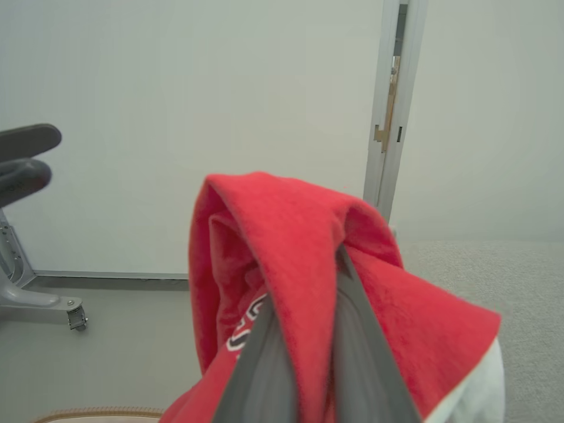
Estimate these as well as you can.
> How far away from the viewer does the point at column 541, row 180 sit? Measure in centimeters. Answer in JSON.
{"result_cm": 66.1}
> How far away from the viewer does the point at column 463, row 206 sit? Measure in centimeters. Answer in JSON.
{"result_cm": 70.8}
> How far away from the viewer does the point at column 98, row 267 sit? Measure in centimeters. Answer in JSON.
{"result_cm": 85.7}
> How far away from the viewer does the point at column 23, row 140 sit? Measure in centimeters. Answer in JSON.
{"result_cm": 13.0}
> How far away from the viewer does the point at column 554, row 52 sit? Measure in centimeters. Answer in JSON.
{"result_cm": 54.5}
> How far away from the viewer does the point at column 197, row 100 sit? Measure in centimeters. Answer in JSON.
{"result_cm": 65.1}
